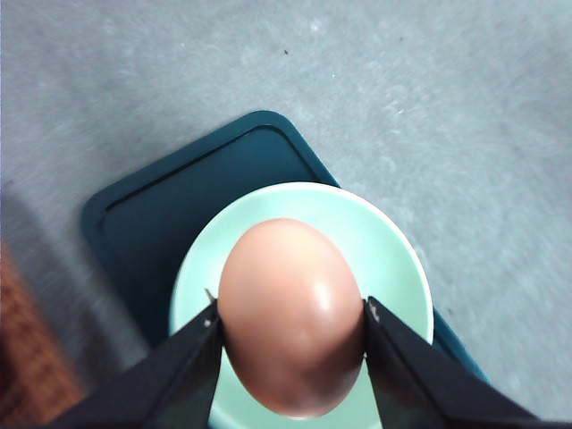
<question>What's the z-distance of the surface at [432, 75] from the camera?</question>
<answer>364 millimeters</answer>
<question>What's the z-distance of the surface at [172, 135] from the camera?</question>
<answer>303 millimeters</answer>
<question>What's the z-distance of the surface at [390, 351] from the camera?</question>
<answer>97 millimeters</answer>
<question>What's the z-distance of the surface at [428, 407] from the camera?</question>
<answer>77 millimeters</answer>
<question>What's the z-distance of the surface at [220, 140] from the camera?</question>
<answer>301 millimeters</answer>
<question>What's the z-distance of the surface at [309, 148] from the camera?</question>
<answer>310 millimeters</answer>
